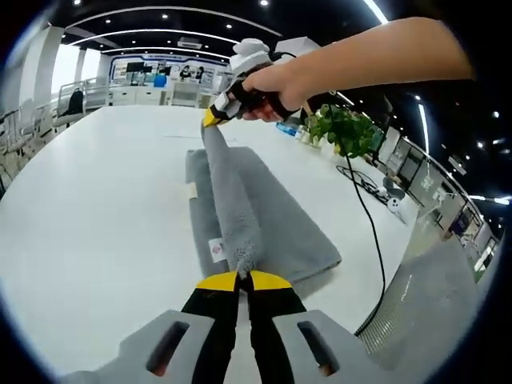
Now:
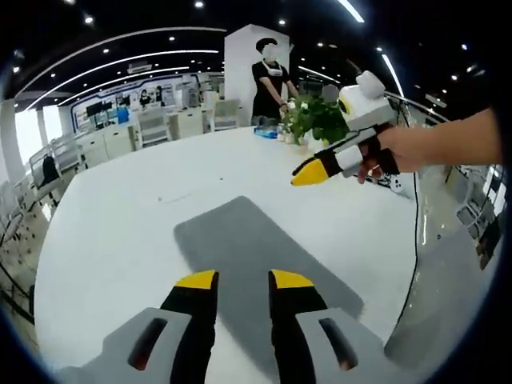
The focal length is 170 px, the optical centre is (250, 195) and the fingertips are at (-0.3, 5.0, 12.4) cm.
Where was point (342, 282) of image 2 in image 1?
[322, 233]
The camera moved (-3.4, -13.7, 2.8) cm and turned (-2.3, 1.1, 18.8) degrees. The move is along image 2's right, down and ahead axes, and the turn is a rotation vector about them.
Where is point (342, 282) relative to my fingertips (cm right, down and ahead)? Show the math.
In image 1: (322, 233)
Lens distortion: too large to triangulate
Depth ≈ 24.3 cm
Right of the camera ≈ 16.3 cm
Down from the camera ≈ 15.6 cm
Offset = (right, down, depth) - fingertips = (16.3, 15.6, 24.3) - (-0.3, 5.0, 12.4) = (16.6, 10.6, 11.9) cm
Between the fingers? no
